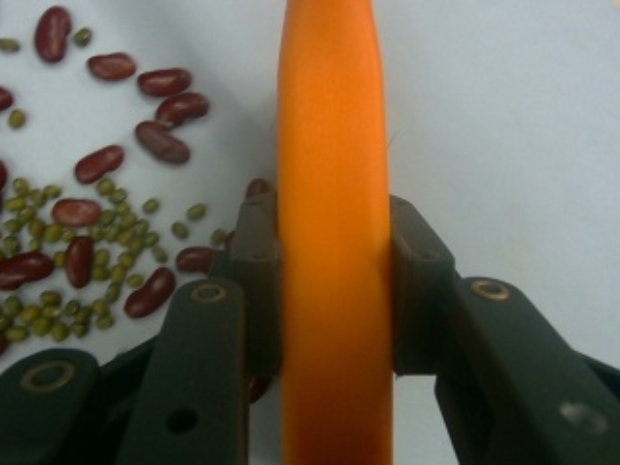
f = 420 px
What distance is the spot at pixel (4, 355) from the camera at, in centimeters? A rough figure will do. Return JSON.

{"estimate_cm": 11}

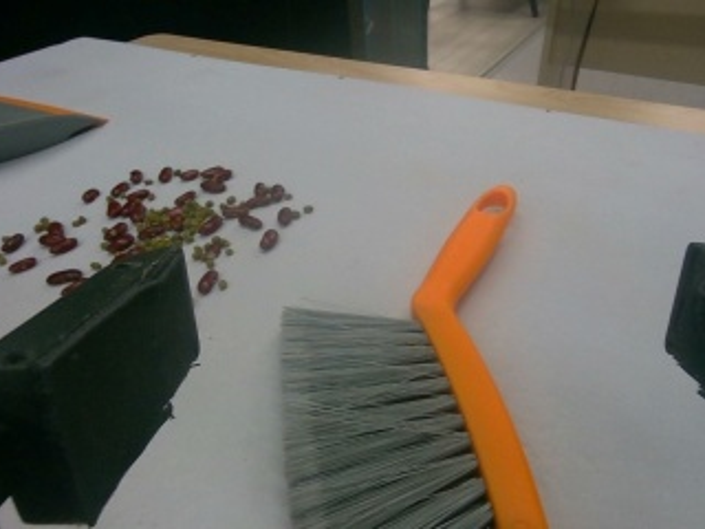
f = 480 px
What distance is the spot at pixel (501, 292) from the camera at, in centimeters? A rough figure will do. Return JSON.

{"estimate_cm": 23}

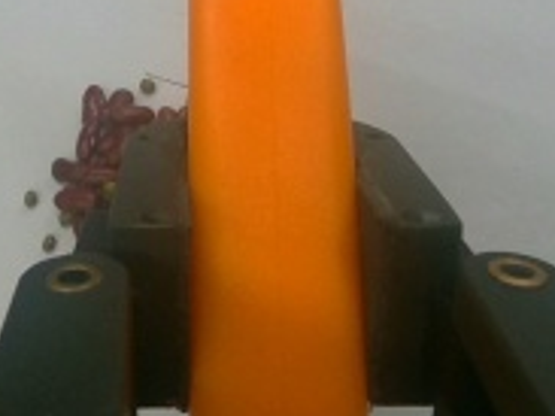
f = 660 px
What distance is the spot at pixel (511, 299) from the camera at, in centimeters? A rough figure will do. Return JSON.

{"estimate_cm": 7}

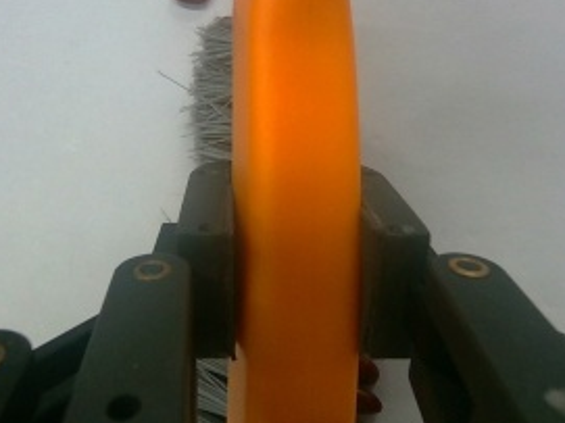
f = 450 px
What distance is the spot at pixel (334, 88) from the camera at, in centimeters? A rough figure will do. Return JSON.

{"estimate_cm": 8}

